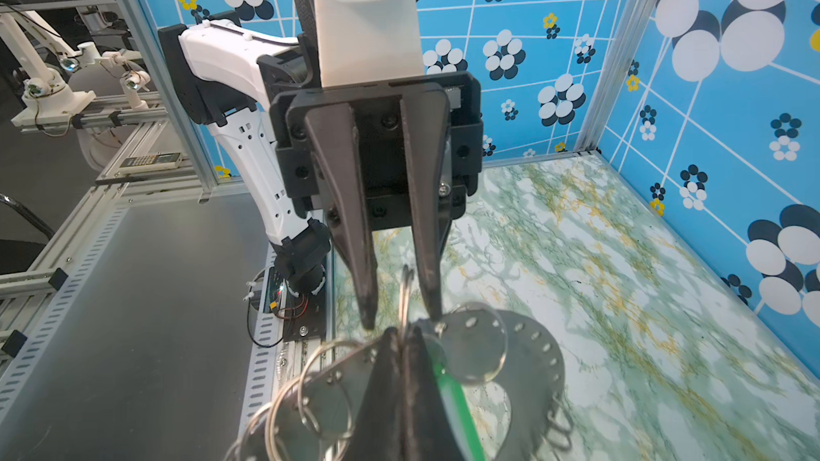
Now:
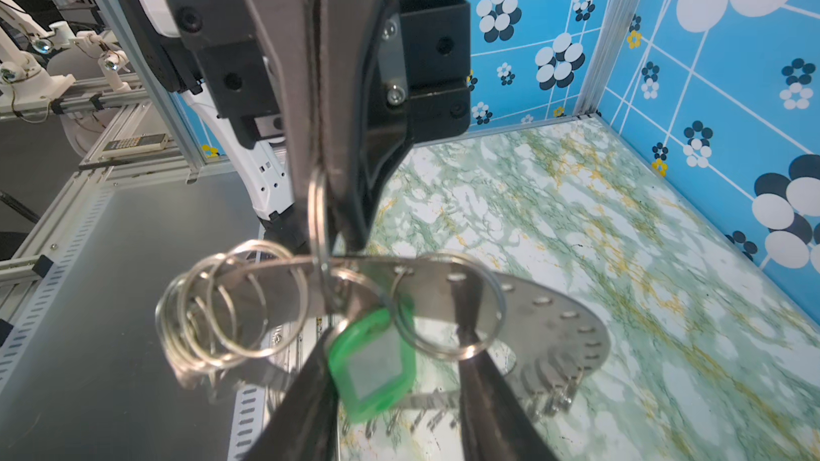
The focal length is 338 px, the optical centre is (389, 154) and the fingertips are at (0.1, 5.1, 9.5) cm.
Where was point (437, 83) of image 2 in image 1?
[460, 176]
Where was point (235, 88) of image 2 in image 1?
[302, 176]
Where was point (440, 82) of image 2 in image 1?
[462, 176]
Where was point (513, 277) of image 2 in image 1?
[516, 315]
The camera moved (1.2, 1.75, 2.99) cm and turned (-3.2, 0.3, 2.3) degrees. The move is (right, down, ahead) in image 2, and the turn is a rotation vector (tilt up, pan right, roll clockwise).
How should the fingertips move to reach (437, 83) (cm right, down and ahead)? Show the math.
Match in image 1: (460, 176)
Lens distortion: small, but non-square pixels can throw off triangulation
Estimated depth ≈ 13.4 cm
Right of the camera ≈ 1.9 cm
Down from the camera ≈ -2.6 cm
From the fingertips = (right, down, depth) − fingertips = (1.9, -2.6, 13.4) − (0.1, 5.1, 9.5) = (1.8, -7.7, 3.9) cm
Between the fingers? no
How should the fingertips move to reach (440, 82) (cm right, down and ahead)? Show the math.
Match in image 1: (462, 176)
Lens distortion: small, but non-square pixels can throw off triangulation
Estimated depth ≈ 13.5 cm
Right of the camera ≈ 2.0 cm
Down from the camera ≈ -2.7 cm
From the fingertips = (right, down, depth) − fingertips = (2.0, -2.7, 13.5) − (0.1, 5.1, 9.5) = (1.9, -7.8, 4.0) cm
Between the fingers? no
